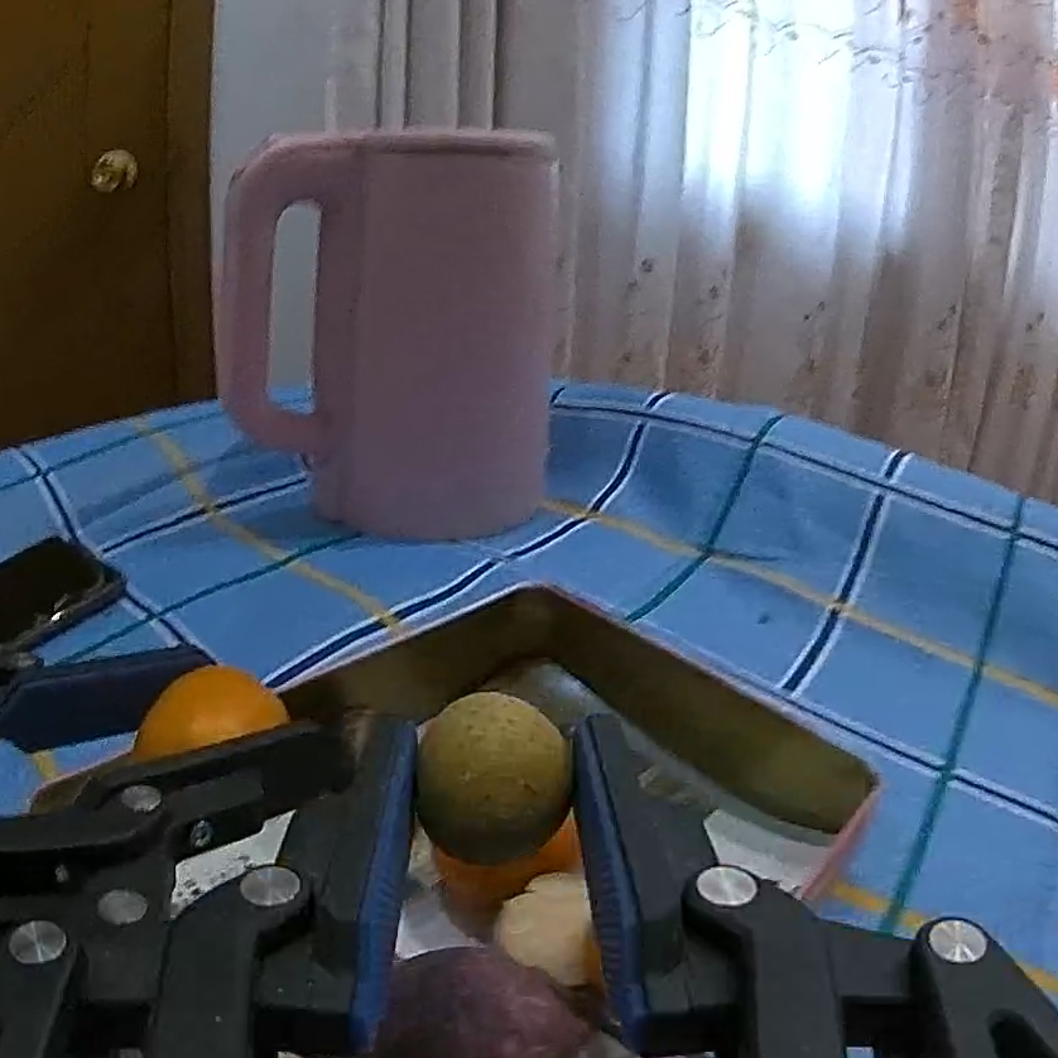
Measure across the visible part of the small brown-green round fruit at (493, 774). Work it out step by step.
Physical span ≈ 2.6 cm
Edges: (493, 692), (493, 864)
Apparent span = 864 - 692 = 172 px
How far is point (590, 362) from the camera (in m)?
1.096
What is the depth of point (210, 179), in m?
0.916
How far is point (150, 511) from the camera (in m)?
0.405
